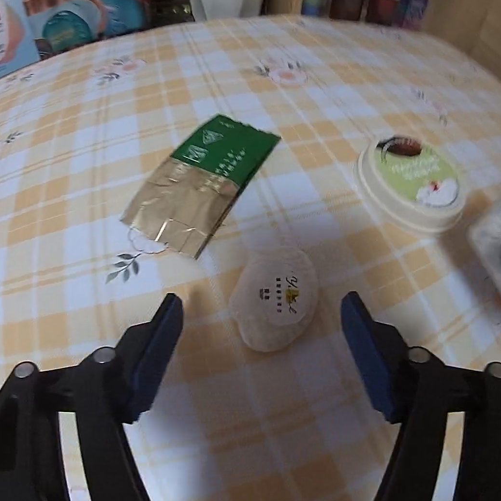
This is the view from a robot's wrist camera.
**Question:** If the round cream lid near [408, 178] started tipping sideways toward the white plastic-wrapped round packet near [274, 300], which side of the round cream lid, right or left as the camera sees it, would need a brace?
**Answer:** left

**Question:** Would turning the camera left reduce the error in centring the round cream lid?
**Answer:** no

